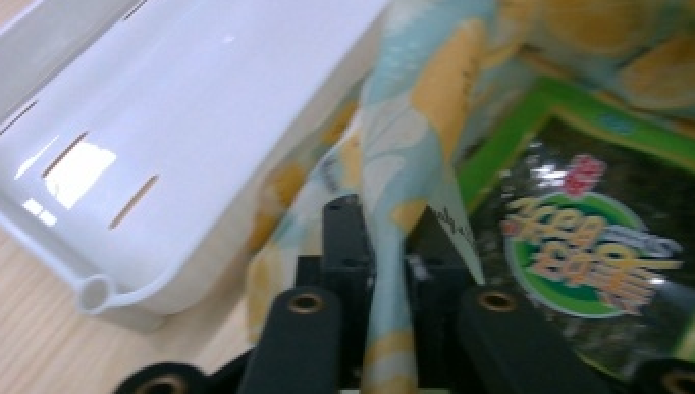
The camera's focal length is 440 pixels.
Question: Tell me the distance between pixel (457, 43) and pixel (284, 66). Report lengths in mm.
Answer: Looks like 159 millimetres.

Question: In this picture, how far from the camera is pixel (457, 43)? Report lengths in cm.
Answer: Pixel (457, 43) sits about 11.9 centimetres away.

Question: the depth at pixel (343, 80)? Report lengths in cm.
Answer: It's about 21.3 centimetres away.

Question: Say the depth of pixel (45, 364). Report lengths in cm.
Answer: The depth is 19.5 centimetres.

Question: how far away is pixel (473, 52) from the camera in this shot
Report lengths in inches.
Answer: Its depth is about 4.7 inches.

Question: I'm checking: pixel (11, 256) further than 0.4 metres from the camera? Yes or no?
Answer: No.

